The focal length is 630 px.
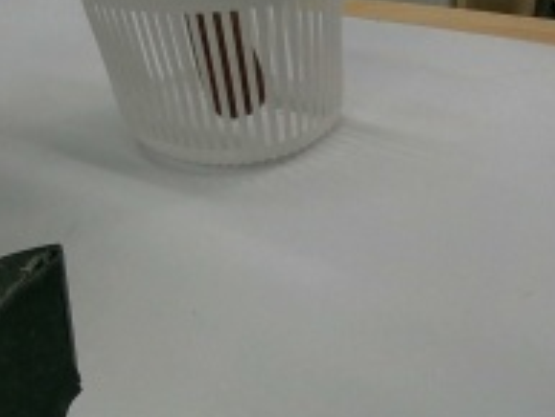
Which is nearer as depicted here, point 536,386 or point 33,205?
point 536,386

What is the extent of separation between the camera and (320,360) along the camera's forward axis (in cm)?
21.1

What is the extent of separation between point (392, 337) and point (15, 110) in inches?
12.13

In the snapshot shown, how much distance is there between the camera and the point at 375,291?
23.5 centimetres

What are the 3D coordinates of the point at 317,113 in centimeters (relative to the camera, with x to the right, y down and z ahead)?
(2.1, -4.8, 31.9)

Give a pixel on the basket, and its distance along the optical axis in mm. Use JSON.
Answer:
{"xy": [225, 56], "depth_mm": 282}

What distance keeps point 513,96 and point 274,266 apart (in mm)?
182

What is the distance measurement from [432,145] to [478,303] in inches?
4.47

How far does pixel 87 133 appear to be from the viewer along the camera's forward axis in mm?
373

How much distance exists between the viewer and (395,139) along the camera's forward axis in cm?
32.4

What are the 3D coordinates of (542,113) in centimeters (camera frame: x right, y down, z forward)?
(14.0, -5.0, 32.7)

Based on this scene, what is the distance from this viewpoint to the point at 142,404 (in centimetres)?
20.6

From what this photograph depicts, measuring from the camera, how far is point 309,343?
21.8 cm

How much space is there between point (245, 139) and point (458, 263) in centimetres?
12.2

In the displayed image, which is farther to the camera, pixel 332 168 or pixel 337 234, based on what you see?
pixel 332 168

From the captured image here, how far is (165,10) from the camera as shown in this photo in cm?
27.3

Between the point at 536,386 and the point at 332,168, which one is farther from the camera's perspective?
the point at 332,168

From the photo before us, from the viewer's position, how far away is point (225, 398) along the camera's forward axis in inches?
8.01
